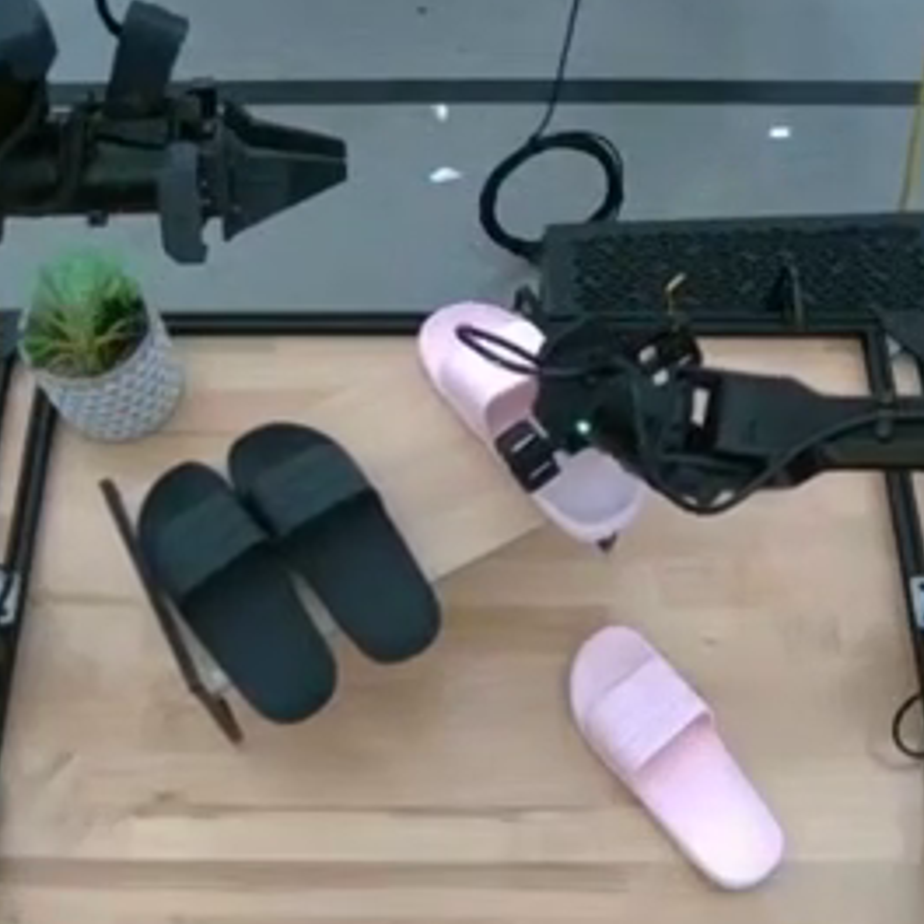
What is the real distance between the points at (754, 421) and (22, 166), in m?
0.472
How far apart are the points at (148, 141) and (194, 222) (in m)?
0.073
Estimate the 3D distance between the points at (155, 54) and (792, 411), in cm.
44.5
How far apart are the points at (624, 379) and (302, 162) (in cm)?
25.3
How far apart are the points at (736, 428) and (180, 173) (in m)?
0.392
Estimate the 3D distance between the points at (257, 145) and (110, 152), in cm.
9.2
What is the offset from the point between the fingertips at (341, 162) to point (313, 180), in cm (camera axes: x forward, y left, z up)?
-2.5, 1.3, -1.7
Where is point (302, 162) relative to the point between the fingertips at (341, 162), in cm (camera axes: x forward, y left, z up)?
-3.2, 1.8, -0.9
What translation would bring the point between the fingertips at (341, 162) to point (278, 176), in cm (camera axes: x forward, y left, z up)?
-3.3, 3.2, -1.7
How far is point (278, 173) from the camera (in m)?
0.613
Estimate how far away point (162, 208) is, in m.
0.556
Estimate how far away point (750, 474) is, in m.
0.735
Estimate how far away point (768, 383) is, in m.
0.748
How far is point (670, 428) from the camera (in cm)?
76.0
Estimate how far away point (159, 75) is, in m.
0.588
